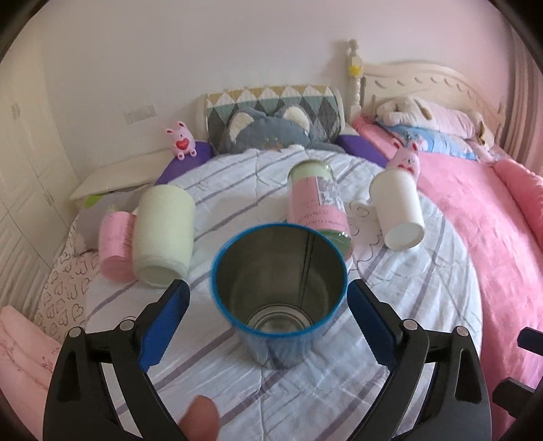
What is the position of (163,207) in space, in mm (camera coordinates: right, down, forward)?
(-116, -18, 214)

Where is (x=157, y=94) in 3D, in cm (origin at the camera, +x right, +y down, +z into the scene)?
(-67.5, -79.9, 98.0)

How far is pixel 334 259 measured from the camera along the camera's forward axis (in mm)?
103

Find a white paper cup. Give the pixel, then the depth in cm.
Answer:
(399, 212), 20.1 cm

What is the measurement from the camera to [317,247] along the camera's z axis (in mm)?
113

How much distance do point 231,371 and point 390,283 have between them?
0.589ft

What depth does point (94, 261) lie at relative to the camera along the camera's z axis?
78.4cm

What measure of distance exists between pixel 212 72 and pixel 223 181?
98.2 cm

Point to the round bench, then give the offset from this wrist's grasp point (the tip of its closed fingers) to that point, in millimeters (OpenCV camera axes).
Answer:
(424, 305), offset (165, 51, 30)

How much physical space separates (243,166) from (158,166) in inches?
35.31

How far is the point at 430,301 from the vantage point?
0.532 ft

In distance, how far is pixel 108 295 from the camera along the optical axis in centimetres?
19.8

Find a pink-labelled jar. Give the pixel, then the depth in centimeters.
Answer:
(316, 203), 20.3 centimeters

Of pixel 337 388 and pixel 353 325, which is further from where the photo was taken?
pixel 353 325

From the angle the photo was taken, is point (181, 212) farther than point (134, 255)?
Yes

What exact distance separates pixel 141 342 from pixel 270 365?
0.11 m

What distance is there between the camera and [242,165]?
0.40 metres

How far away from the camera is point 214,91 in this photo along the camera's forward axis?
3.285ft

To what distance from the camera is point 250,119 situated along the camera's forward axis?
2.777ft

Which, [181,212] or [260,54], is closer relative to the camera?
[181,212]

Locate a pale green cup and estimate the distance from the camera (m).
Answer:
(163, 230), 0.197 m
